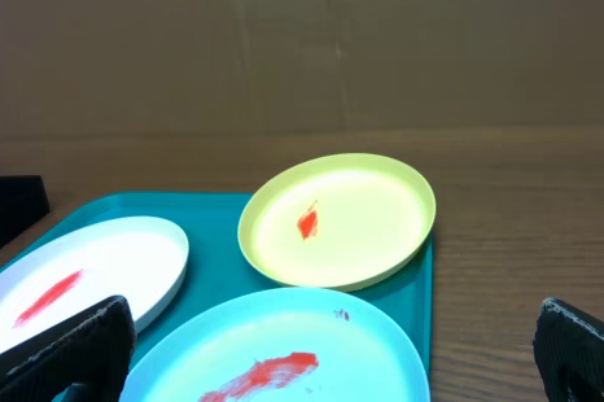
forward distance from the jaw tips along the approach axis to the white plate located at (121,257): 10.7 inches
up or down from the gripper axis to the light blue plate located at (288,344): down
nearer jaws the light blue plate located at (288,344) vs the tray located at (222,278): the light blue plate
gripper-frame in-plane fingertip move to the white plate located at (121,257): 8.4 inches to the left, 7.3 inches down
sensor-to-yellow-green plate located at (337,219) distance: 16.3 inches
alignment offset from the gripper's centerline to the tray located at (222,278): 3.9 inches to the left, 6.9 inches down
